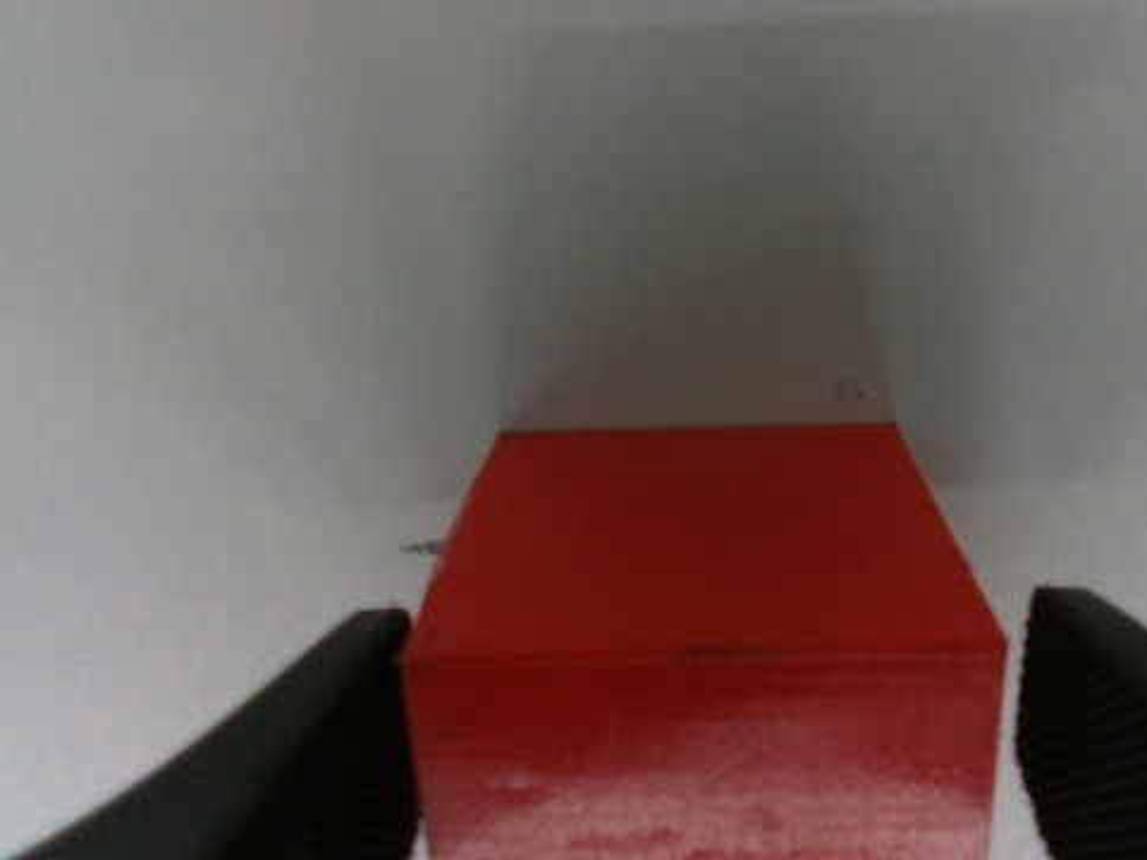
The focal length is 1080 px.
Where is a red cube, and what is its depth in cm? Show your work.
Pixel: (703, 653)
Edge pixels: (409, 642), (1002, 642)
Size in the image = 1002 - 409 = 593 px
Actual size ≈ 5.3 cm
Depth = focal length * actual size / size in the image = 1080 * 5.3 / 593 = 9.7 cm
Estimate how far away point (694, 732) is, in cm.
9.8
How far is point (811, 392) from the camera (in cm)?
13.7
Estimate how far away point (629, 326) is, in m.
0.134
